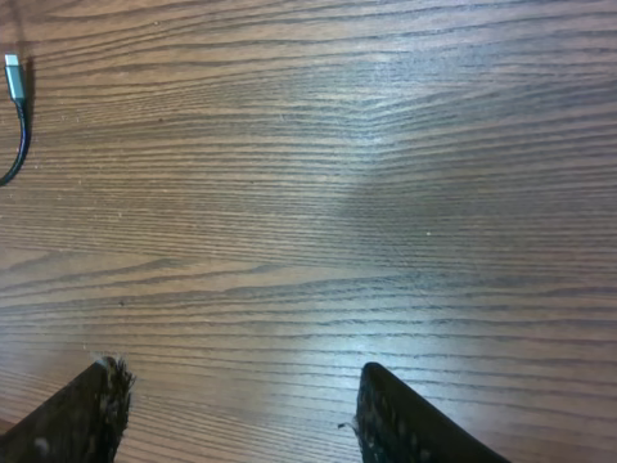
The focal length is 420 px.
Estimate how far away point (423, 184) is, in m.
0.211
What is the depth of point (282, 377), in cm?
27.5
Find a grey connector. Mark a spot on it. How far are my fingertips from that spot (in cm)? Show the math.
Where the fingertips would meet: at (247, 383), depth: about 9.5 cm
Grey connector: at (13, 66), depth: about 28.0 cm
Forward = object depth - fingertip depth = 28.0 - 9.5 = 18.5 cm
Right of the fingertips: about -15.9 cm
Down from the fingertips: about -14.6 cm
Distance = sqrt(forward^2 + right^2 + down^2) = sqrt(18.5^2 + (-15.9)^2 + (-14.6)^2) = 28.4 cm
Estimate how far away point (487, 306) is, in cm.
21.4
